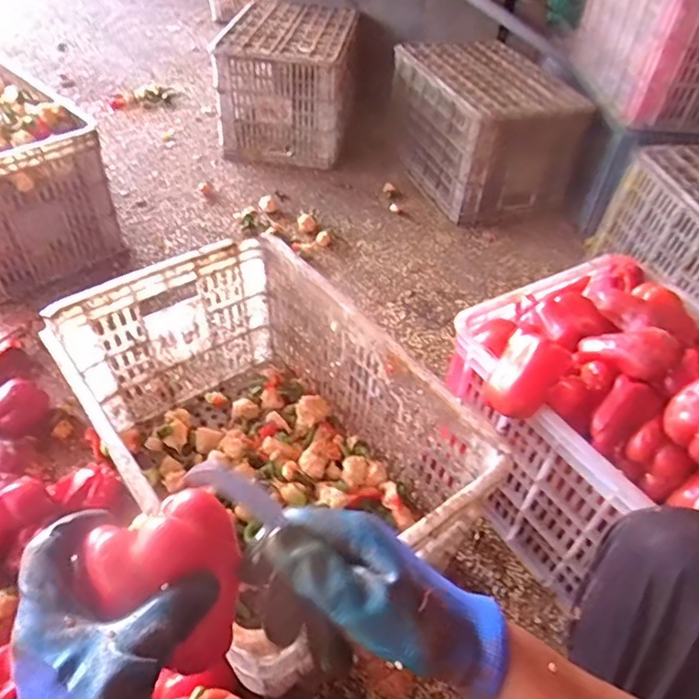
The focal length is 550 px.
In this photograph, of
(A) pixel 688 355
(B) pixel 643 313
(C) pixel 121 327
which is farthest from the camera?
(C) pixel 121 327

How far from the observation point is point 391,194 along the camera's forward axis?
1.513 m

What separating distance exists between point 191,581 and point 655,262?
3.643ft

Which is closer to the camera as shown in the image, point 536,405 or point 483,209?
point 536,405

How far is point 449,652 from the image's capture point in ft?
0.926

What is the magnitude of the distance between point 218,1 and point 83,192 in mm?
1797

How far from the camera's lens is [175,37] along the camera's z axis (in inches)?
88.79

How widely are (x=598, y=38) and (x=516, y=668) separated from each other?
1.713 metres

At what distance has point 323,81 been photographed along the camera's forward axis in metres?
1.429

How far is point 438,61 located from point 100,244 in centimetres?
103.1

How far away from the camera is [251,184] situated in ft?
4.973

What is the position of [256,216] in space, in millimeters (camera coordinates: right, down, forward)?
(-230, -327, 1377)

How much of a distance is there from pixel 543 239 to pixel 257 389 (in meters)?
0.886

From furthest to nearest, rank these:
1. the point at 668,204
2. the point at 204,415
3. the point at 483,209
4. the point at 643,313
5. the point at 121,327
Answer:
the point at 483,209, the point at 668,204, the point at 204,415, the point at 121,327, the point at 643,313

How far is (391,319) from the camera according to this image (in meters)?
1.177

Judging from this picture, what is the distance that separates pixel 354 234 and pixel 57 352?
865mm

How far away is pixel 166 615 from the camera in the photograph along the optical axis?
279mm

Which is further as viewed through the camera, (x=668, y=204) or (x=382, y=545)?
(x=668, y=204)

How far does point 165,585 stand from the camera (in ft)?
0.954

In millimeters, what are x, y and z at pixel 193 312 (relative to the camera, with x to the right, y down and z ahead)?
(-242, -57, 855)

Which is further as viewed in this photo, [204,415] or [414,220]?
[414,220]

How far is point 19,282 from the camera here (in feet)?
3.650

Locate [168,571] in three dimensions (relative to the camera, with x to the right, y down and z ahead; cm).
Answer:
(-9.9, 12.1, 29.7)
